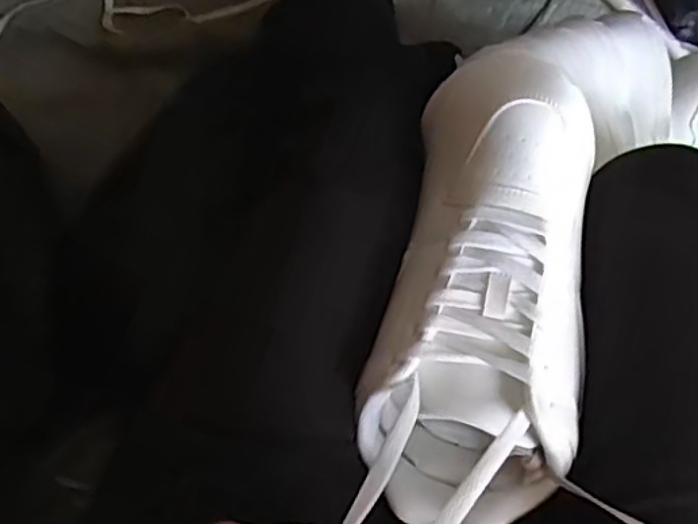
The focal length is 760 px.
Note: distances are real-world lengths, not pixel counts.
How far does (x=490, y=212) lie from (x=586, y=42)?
10.16 inches

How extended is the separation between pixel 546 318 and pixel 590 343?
0.046 meters

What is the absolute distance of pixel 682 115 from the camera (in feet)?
1.874

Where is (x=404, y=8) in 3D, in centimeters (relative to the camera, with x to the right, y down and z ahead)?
(6.7, -30.1, 89.2)

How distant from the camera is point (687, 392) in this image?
364 millimetres

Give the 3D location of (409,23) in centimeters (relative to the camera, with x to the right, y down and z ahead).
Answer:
(7.3, -28.3, 89.1)

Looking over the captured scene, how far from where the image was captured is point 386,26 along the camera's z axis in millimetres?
696

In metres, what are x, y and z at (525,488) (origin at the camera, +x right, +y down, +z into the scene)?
(0.090, 0.114, 0.383)

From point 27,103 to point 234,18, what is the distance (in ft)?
0.900

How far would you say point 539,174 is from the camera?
400 millimetres

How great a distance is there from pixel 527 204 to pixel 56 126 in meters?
0.679

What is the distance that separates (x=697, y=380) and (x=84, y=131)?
2.447 feet

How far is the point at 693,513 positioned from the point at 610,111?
32.0 centimetres

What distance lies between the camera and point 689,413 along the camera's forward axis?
1.182 feet

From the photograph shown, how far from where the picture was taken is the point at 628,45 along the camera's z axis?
585 millimetres

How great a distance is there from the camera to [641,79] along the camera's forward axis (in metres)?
0.575

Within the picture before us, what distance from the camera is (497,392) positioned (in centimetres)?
36.3

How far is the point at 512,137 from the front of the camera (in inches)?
15.83
